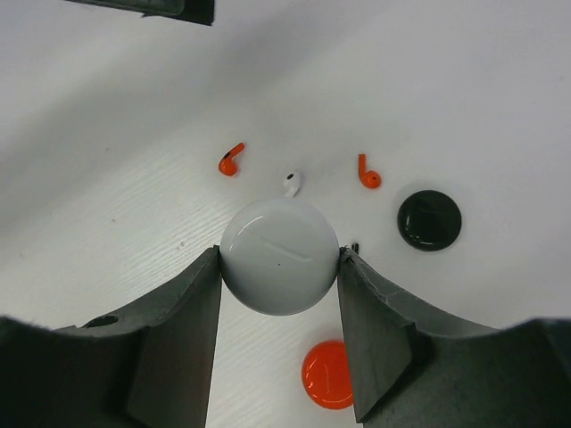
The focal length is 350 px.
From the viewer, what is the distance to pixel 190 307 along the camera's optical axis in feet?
0.29

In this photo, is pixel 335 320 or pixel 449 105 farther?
pixel 449 105

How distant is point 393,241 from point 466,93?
146 mm

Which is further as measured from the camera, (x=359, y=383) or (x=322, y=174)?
(x=322, y=174)

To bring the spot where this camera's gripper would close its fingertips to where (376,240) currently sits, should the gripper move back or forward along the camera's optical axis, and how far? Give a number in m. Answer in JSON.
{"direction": "forward", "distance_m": 0.138}

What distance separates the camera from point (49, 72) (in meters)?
0.34

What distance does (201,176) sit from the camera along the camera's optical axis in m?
0.31

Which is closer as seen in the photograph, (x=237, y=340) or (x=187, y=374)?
(x=187, y=374)

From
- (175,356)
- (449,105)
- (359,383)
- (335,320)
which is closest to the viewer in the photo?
(175,356)

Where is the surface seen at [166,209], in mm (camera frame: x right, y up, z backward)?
(-105, 5, -306)

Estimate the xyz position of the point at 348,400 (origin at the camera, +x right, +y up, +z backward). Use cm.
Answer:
(4.6, -13.6, -25.2)

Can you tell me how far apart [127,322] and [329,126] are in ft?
0.87

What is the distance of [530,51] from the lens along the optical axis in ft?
0.99

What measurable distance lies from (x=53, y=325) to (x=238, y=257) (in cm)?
26.0

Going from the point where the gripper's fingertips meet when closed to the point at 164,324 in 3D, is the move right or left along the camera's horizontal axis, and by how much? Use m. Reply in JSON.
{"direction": "left", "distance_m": 0.023}

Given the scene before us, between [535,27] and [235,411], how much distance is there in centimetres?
41.6

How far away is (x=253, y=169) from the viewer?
1.003 feet

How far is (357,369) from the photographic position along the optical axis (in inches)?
4.09

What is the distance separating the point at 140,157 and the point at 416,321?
0.986ft

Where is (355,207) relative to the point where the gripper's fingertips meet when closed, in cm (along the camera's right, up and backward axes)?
(6.1, 2.3, -14.4)

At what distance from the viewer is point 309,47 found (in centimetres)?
32.0

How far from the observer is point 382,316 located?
0.259 ft

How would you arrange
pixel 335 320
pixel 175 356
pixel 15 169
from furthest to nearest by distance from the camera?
pixel 15 169, pixel 335 320, pixel 175 356

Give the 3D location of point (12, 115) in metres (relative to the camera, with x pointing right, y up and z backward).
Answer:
(-0.266, 0.097, -0.335)

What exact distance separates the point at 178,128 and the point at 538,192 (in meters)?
0.31

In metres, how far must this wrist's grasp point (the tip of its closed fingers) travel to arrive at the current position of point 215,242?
0.16

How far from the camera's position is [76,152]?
32.3 cm
